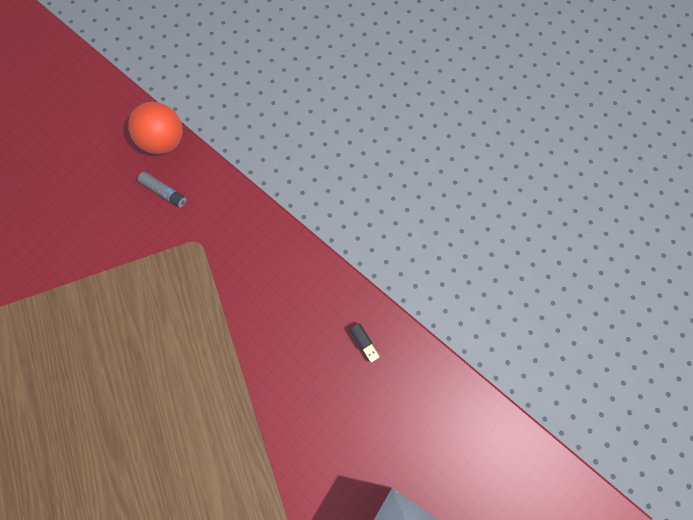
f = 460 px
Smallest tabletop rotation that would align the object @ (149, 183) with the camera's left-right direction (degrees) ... 32°
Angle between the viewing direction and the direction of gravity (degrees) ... 13°
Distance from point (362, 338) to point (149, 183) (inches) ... 9 inches
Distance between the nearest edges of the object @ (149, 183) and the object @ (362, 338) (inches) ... 7 inches
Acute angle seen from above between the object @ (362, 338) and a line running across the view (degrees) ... 58°
